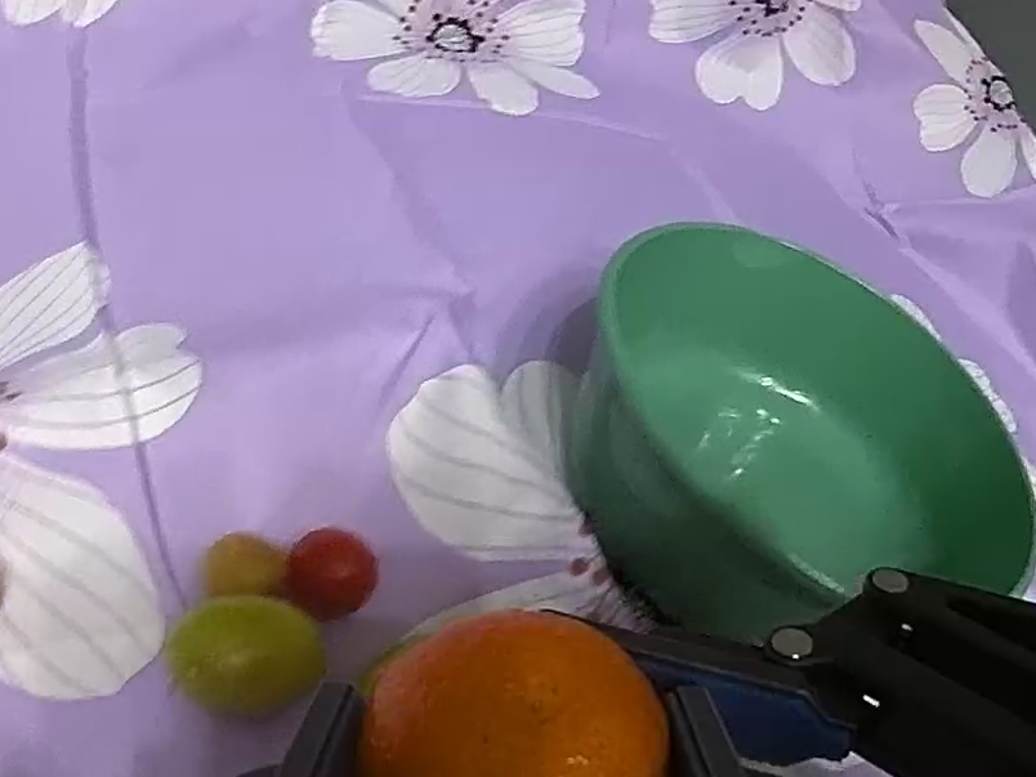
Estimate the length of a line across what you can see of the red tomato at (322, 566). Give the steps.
True size ≈ 2.9 cm
Edges: (293, 544), (366, 600)
Apparent size = √((366 - 293)² + (600 - 544)²) = 92 px
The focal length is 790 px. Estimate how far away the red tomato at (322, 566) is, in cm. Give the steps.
Depth = focal length × true size / apparent size = 790 × 2.9 / 92 = 24.9 cm
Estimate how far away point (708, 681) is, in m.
0.120
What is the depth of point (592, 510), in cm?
28.4
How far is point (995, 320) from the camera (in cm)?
62.8
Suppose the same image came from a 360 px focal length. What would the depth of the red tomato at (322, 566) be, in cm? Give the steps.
Depth = focal length × true size / apparent size = 360 × 2.9 / 92 = 11.3 cm
